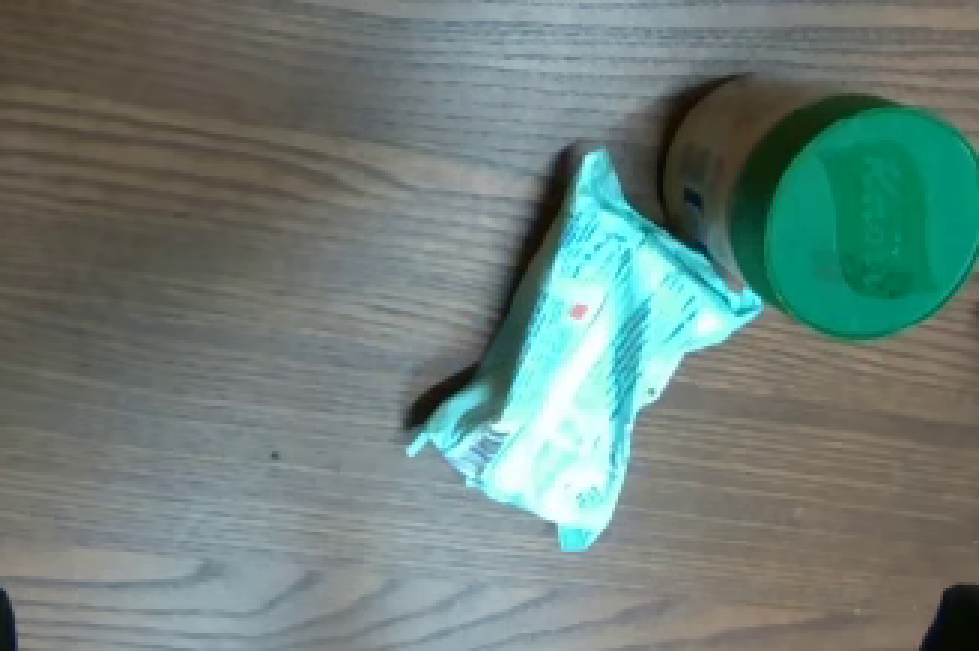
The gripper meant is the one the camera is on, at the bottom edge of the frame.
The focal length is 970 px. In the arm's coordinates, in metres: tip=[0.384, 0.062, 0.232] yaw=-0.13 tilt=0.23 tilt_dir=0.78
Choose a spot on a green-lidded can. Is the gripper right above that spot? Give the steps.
Green-lidded can: pixel (828, 192)
Going straight down, the gripper lands at: (357, 188)
Error right in the picture: about 0.120 m
Error up in the picture: about 0.012 m
Picture right, in the arm's axes = (cos(yaw), sin(yaw)) = (cos(-0.13), sin(-0.13)) = (0.992, -0.130)
Picture up, in the arm's axes = (-sin(yaw), cos(yaw)) = (0.130, 0.992)
Move = error right * picture right + error up * picture up = 0.120 * (0.992, -0.130) + 0.012 * (0.130, 0.992) = (0.121, -0.004) m
New position = tip + move = (0.384, 0.062) + (0.121, -0.004) = (0.505, 0.058) m
Length of the move = sqrt(0.121^2 + (-0.004)^2) = 0.121 m
Lined up (within 0.02 m)? 0.121 >= 0.02, so no
